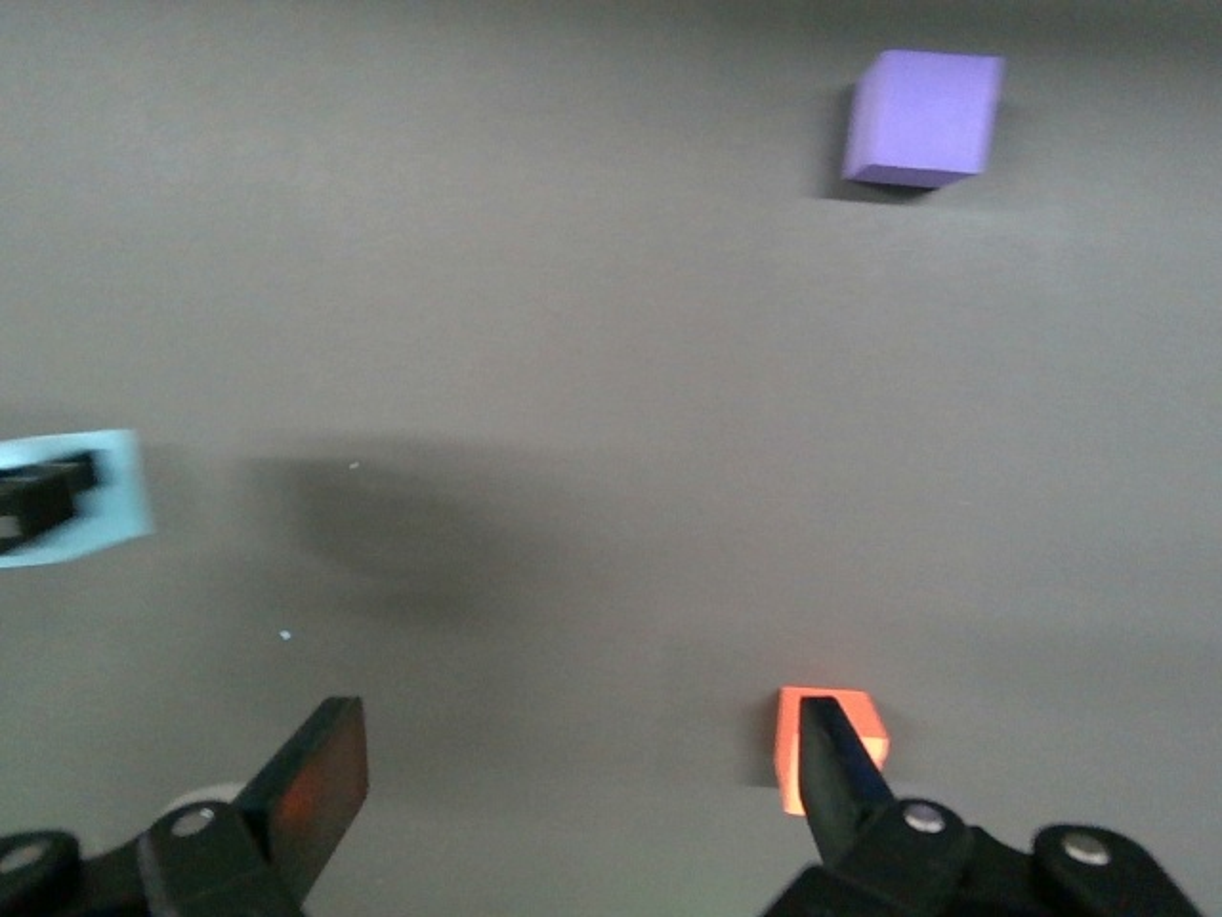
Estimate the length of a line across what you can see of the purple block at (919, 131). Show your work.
Actual size ~ 7.3 cm
Edges: (911, 189), (932, 53)
Size in the image = sqrt((932 - 911)**2 + (189 - 53)**2) = 138 px
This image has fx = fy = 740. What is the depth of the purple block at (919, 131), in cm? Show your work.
Distance from the camera = focal length * actual size / size in the image = 740 * 7.3 / 138 = 39.1 cm
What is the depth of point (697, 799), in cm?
56.8
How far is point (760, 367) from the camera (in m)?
0.493
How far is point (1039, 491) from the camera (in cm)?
49.5
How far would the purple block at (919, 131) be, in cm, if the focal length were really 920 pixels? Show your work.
Distance from the camera = focal length * actual size / size in the image = 920 * 7.3 / 138 = 48.7 cm
